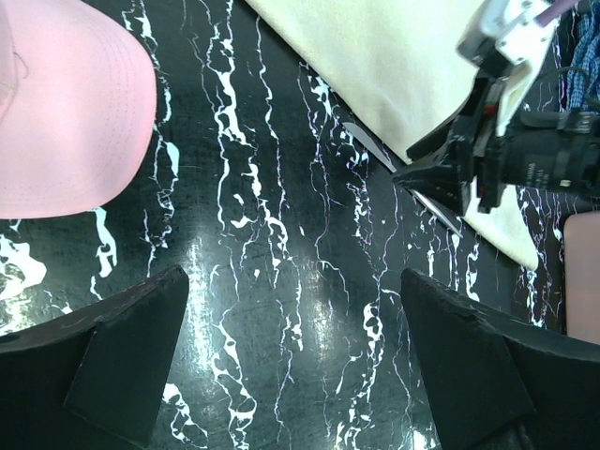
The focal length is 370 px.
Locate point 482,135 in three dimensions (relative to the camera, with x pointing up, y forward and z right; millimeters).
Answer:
(64, 251, 125)

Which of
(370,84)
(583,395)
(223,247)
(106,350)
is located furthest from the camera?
(370,84)

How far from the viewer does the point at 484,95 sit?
0.851ft

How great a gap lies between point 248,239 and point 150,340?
218mm

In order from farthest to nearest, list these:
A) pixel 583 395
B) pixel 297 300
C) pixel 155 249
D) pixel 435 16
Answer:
pixel 435 16
pixel 297 300
pixel 155 249
pixel 583 395

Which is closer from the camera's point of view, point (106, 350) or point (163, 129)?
point (106, 350)

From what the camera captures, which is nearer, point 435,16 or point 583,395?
point 583,395

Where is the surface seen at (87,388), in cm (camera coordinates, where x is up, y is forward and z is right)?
(-3.4, 7.7, -4.5)

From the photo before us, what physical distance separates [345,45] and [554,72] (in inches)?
15.89

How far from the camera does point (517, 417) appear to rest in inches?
2.89

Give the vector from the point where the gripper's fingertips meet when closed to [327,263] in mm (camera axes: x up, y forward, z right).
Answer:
(-16, 219, 28)

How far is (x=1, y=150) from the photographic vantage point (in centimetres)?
20.6

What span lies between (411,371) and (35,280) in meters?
0.39

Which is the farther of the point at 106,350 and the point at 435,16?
the point at 435,16

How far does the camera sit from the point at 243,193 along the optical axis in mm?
323

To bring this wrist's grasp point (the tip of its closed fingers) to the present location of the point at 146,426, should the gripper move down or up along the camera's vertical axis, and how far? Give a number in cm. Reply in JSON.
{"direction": "down", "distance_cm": 4.0}

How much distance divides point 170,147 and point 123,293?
20.8 centimetres

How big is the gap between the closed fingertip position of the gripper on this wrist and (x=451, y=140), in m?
0.18

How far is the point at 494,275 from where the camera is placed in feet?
1.64

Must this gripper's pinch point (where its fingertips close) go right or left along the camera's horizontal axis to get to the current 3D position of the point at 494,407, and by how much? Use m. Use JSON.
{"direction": "right", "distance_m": 0.046}

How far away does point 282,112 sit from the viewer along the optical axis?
33.9cm

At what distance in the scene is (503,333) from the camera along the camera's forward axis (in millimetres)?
83

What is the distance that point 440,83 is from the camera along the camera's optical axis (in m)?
0.44

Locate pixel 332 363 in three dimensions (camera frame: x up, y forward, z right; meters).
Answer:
(-0.138, 0.374, 0.032)

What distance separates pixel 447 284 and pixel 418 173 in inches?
7.44

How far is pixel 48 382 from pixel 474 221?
1.571ft

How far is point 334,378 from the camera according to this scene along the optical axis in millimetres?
376
